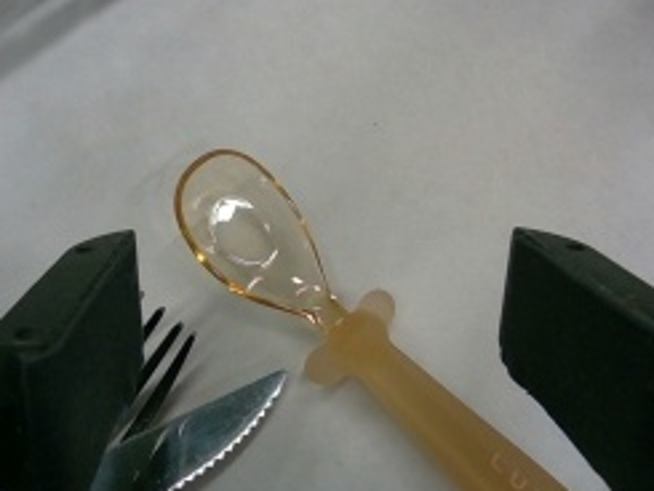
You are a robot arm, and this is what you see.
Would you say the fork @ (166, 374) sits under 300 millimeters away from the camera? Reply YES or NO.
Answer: YES
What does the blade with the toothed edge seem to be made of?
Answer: It seems to be made of shiny metal.
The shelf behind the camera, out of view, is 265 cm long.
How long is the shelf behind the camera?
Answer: 265 cm
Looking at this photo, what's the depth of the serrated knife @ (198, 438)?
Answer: The depth is 124 millimeters.
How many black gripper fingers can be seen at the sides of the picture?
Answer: There are two black gripper fingers.
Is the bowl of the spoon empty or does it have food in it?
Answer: The bowl of the spoon is empty.
